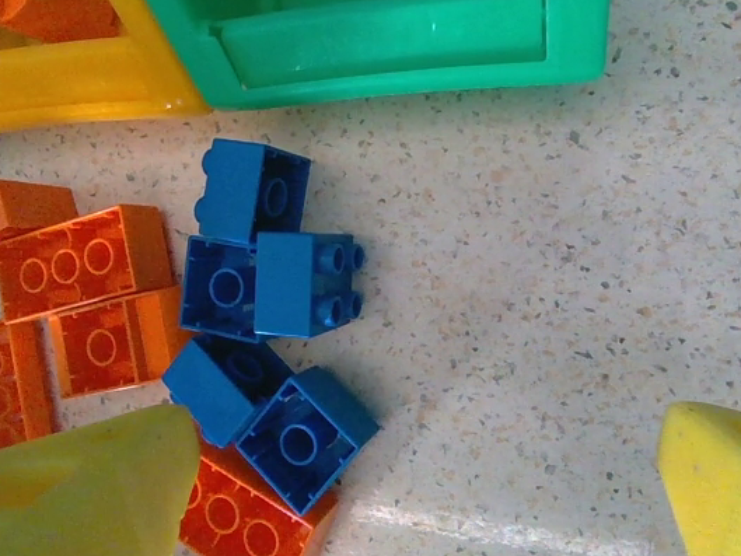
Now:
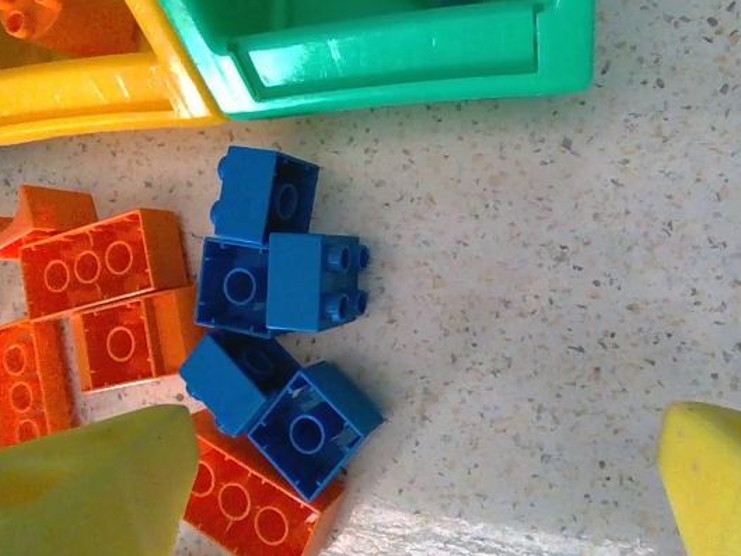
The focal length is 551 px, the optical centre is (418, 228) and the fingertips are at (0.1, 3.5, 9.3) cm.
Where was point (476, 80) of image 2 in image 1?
[479, 68]
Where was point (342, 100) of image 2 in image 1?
[336, 89]
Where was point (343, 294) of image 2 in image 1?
[336, 296]
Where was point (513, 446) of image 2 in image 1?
[516, 455]
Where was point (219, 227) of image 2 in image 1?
[203, 225]
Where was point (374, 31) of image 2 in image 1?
[370, 15]
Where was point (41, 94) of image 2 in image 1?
[12, 82]
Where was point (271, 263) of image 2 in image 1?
[259, 264]
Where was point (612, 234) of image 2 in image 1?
[622, 233]
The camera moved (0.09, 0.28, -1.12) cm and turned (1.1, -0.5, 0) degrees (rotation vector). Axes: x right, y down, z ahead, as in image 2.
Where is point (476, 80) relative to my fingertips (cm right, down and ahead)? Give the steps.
Same point in image 1: (479, 68)
Lens distortion: small
With the camera's turn undone = (479, 68) rotated by (-1.1, 0.5, 0) degrees = (484, 79)
Disparity in x = 484 - 476 = 8 px, too small to triangulate
Estimated depth ≈ 16.0 cm
Right of the camera = (x - centre x) × depth / focal length = (476 - 418) × 16.0 / 551 = 1.7 cm
Down from the camera = (y - centre y) × depth / focal length = (80 - 228) × 16.0 / 551 = -4.3 cm
Offset = (right, down, depth) - fingertips = (1.7, -4.3, 16.0) - (0.1, 3.5, 9.3) = (1.6, -7.8, 6.7) cm
Between the fingers? no
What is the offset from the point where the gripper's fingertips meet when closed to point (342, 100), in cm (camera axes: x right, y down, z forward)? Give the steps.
Same point in image 1: (336, 89)
Lens distortion: small
With the camera's turn undone = (336, 89) rotated by (-1.1, 0.5, 0) degrees = (341, 100)
Disparity in x = 341 - 342 = -1 px, too small to triangulate
Estimated depth ≈ 17.3 cm
Right of the camera = (x - centre x) × depth / focal length = (342 - 418) × 17.3 / 551 = -2.4 cm
Down from the camera = (y - centre y) × depth / focal length = (100 - 228) × 17.3 / 551 = -4.0 cm
Offset = (right, down, depth) - fingertips = (-2.4, -4.0, 17.3) - (0.1, 3.5, 9.3) = (-2.5, -7.5, 8.0) cm
Between the fingers? no
